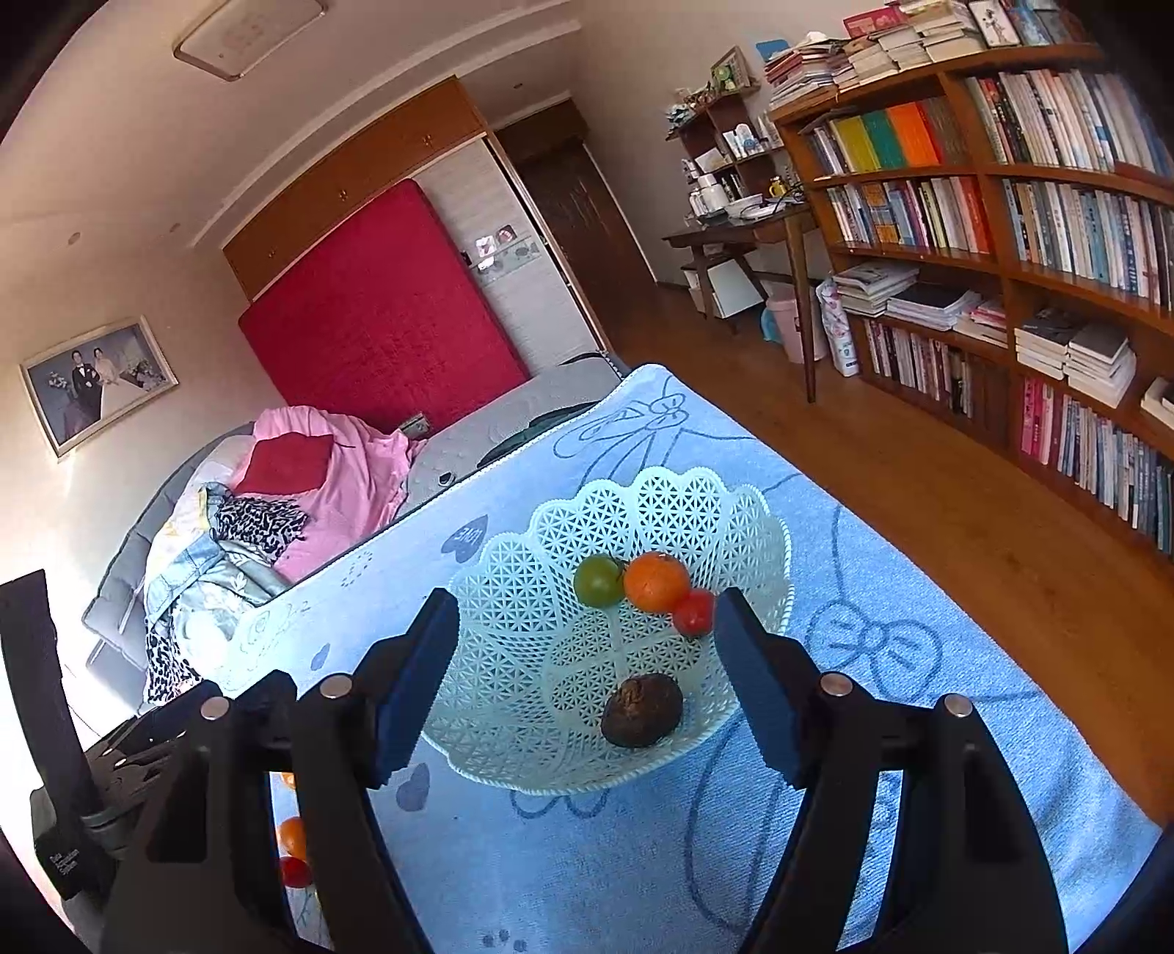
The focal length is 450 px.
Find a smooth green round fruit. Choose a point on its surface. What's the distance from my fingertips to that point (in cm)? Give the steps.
Where the fingertips would meet: at (585, 605), depth ≈ 12.9 cm
Smooth green round fruit: at (601, 574), depth ≈ 27.6 cm
Forward = object depth - fingertip depth = 27.6 - 12.9 = 14.7 cm
Right of the fingertips ≈ 1.1 cm
Down from the fingertips ≈ 2.1 cm
Straight-line distance = √(forward² + right² + down²) = √(14.7² + 1.1² + 2.1²) = 14.9 cm
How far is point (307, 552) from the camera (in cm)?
120.4
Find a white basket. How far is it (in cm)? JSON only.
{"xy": [540, 660], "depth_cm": 27.3}
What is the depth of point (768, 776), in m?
0.15
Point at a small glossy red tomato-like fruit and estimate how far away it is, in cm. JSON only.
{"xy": [695, 610], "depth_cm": 22.5}
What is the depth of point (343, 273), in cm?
265.8
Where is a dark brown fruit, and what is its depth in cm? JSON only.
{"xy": [642, 710], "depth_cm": 18.1}
